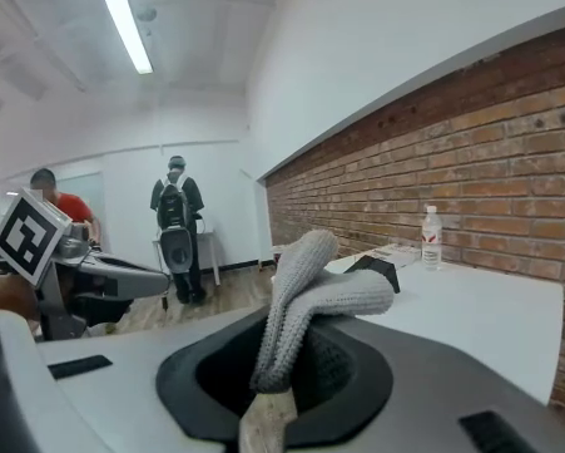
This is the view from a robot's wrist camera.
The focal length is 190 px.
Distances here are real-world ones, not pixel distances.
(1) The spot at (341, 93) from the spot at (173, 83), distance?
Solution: Approx. 10.2 ft.
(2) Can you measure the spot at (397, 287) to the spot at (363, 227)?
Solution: Approx. 2.0 ft.
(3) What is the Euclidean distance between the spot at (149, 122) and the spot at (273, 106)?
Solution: Approx. 7.2 ft.
